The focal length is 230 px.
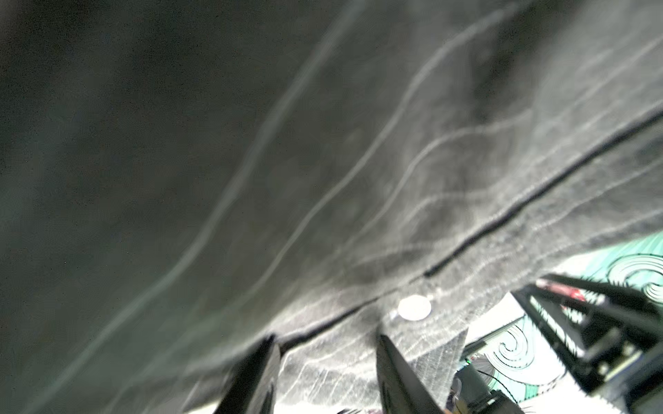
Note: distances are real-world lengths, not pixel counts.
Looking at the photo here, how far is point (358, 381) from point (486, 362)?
85.3 cm

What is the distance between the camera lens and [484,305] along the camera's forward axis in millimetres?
121

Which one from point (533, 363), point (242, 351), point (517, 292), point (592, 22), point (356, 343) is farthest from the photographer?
point (533, 363)

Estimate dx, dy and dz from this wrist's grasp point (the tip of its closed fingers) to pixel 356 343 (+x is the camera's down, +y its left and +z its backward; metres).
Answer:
(0.003, -0.014, -0.008)

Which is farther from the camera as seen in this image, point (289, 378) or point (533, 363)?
point (533, 363)

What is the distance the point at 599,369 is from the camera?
0.542ft

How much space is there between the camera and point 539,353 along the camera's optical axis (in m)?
0.618

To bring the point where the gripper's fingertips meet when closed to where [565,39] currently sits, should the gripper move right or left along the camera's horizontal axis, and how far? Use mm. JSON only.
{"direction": "right", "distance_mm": 49}

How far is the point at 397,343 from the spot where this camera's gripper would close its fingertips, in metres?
0.043

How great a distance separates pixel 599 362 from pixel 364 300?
0.207 m

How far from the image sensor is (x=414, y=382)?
0.068 meters

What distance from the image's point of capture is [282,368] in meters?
0.097

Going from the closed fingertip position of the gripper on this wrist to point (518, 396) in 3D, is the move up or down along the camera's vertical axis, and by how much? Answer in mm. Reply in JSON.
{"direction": "down", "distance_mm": 438}

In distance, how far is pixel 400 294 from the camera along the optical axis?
0.329ft

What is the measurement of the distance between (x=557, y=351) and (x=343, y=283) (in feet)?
0.698

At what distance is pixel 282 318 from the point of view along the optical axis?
8.3 cm

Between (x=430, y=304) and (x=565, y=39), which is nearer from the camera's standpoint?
(x=565, y=39)

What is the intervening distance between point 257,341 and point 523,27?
105mm

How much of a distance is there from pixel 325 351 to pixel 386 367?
2.8 centimetres

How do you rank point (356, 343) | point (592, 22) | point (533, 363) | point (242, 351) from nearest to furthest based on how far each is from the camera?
1. point (592, 22)
2. point (242, 351)
3. point (356, 343)
4. point (533, 363)

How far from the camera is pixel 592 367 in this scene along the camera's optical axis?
16.8cm

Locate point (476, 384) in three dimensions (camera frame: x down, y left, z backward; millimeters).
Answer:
(314, -290, -450)

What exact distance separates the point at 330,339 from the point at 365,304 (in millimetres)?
20

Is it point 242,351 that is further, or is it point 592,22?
point 242,351

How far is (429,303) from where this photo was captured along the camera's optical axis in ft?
0.349

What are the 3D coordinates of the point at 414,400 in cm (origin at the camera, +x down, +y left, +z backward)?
(4.7, -2.3, -6.2)

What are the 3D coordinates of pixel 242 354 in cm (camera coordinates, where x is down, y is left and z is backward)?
(4.7, 2.9, -8.1)
